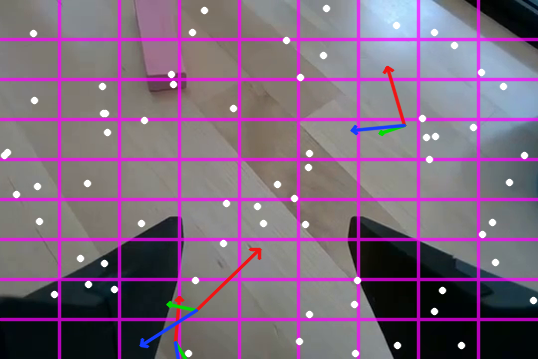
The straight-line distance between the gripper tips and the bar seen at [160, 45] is 16 centimetres.
